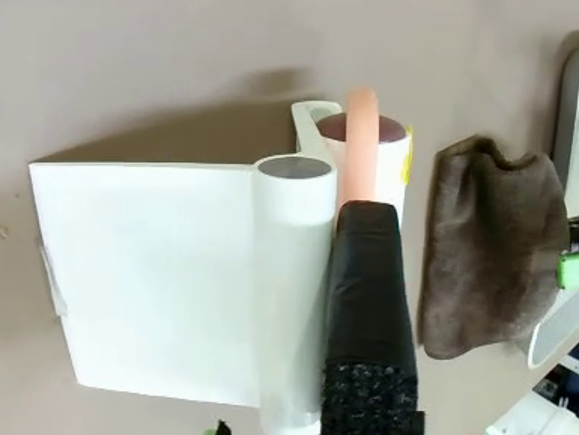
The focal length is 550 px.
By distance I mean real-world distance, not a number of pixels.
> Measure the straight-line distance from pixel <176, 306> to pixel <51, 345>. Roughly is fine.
7 cm
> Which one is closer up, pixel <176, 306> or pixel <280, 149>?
pixel <176, 306>
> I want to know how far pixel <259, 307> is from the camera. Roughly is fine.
18 cm
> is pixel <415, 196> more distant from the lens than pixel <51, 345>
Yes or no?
yes
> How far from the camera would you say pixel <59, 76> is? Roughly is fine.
18 cm
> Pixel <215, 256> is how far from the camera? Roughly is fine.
19 cm
